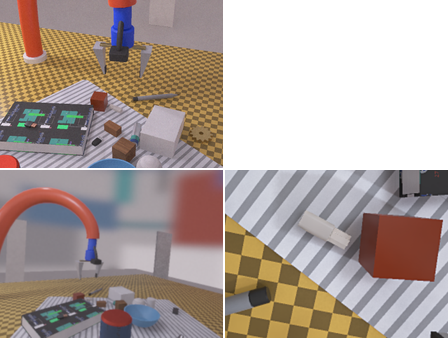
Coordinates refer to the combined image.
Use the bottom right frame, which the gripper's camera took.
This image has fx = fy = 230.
What is the depth value of the plug at (323, 229) (inches)? Answer: 6.8 inches
Distance to the point at (387, 317) exceeds distance to the point at (231, 211) by how much (inches)? Answer: 1.5 inches
Okay, the cube at (400, 246) versus the point at (321, 265): which one's closer to the camera? Answer: the cube at (400, 246)
What's nearer the camera in this picture, the point at (390, 253) or the point at (347, 256)? Answer: the point at (390, 253)
The point at (310, 226) vs the point at (300, 313), which is nearer the lens? Answer: the point at (310, 226)
